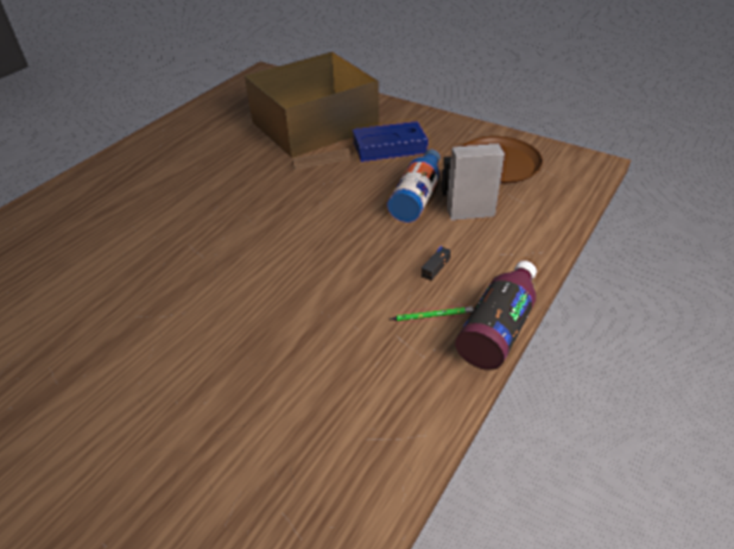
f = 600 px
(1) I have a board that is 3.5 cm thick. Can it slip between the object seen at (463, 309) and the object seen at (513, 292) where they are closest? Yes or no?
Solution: No
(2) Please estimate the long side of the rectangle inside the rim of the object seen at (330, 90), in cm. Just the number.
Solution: 20.0
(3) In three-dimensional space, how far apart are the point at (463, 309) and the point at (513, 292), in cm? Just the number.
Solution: 8.6
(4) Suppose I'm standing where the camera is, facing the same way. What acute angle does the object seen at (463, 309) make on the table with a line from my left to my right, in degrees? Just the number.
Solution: 8
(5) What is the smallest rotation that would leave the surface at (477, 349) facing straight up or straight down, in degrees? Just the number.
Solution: 90
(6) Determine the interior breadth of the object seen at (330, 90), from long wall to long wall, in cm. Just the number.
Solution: 17.1
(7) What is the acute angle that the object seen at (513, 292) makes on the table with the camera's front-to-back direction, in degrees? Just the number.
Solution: 31
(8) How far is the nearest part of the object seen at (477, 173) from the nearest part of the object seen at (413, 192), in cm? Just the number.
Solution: 3.1
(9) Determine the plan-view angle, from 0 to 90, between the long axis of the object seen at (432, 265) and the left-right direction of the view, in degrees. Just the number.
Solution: 56
